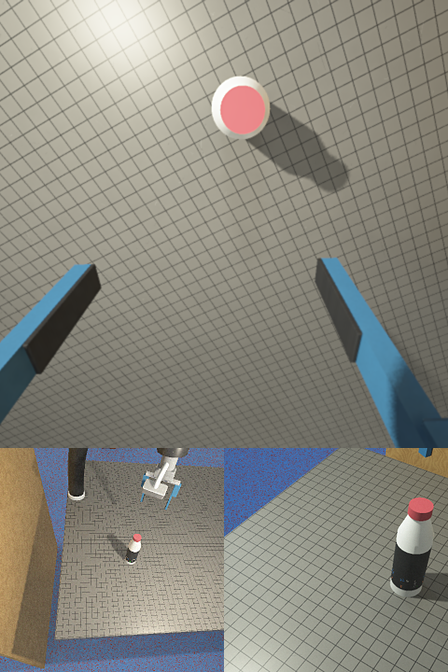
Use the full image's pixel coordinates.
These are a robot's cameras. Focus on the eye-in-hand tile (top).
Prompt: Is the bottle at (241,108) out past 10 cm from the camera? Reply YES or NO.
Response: YES

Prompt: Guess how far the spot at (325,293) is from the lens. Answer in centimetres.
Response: ~8.5 cm

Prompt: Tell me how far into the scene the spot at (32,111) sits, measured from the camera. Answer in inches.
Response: ~13.2 in

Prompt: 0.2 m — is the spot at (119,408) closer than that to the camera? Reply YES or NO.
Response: NO

